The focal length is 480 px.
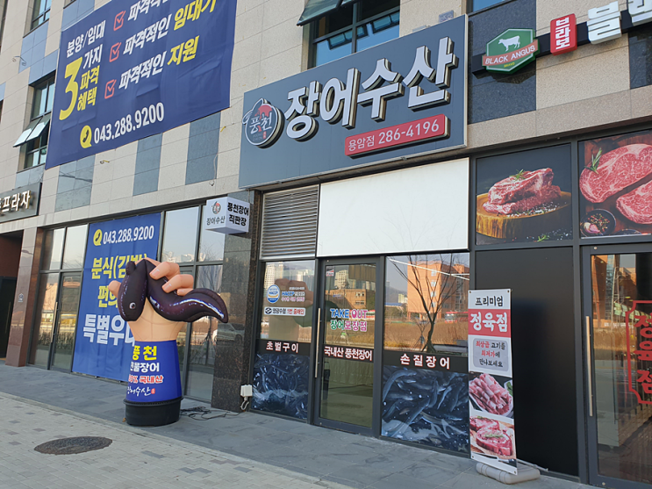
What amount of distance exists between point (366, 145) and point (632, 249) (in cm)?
354

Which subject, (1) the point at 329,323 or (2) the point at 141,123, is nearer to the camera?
(1) the point at 329,323

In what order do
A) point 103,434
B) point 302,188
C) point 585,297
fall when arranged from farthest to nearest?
point 302,188 > point 103,434 > point 585,297

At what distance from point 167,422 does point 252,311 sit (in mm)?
2193

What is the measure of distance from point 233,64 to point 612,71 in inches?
261

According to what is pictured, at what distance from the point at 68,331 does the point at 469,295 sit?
35.1 feet

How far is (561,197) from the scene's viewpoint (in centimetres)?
559

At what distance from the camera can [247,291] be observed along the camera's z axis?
27.4 ft

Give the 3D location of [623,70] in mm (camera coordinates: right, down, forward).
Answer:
(3180, -1857, 5184)

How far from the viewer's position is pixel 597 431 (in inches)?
198

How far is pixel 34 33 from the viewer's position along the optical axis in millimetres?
15289

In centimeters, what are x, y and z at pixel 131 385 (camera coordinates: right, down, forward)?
(-289, 210, 720)

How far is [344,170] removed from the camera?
24.0 feet

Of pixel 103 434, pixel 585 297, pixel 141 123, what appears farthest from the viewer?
pixel 141 123

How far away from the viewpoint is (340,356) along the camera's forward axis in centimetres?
732

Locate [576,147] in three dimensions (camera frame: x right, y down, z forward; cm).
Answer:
(287, -112, 556)

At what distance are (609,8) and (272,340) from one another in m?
6.47

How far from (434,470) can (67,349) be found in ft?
34.0

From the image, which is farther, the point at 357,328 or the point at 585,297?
the point at 357,328

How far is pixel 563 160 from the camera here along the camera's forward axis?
5652 millimetres

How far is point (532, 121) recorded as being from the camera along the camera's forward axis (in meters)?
5.71

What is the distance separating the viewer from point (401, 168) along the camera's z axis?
6973 mm
